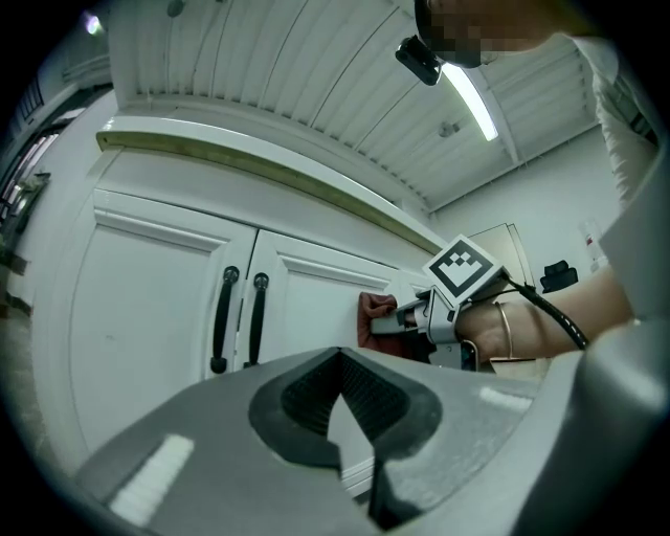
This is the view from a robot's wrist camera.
### Could you tell me how far apart the spot at (356, 168) and the spot at (309, 262) really are?
(A) 2413mm
(B) 6484mm
(C) 3956mm
(A) 2413mm

### Could you tell me how far apart the spot at (473, 178) and the spot at (350, 253) really are?
(A) 3412mm
(B) 1270mm
(C) 2081mm
(A) 3412mm

### Could you tell me how far apart the spot at (232, 317) and the spot at (460, 293) really are?
(A) 245mm
(B) 529mm
(A) 245mm

### Which one is closer to the lens, the spot at (219, 197) or the spot at (350, 253), in this image?
(A) the spot at (219, 197)
(B) the spot at (350, 253)
(A) the spot at (219, 197)

